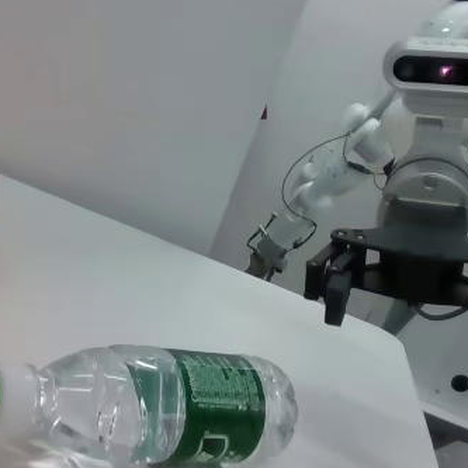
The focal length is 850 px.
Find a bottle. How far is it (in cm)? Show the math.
Position in the image: (127, 404)
Endpoints: (137, 463), (139, 347)
Apparent span = sqrt((139 - 137)**2 + (463 - 347)**2) = 116 px
Actual span ~ 5.9 cm
Distance from the camera = focal length * actual span / apparent span = 850 * 5.9 / 116 = 43.2 cm
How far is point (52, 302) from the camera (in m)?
0.632
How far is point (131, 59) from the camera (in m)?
0.900
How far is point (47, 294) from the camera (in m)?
0.643
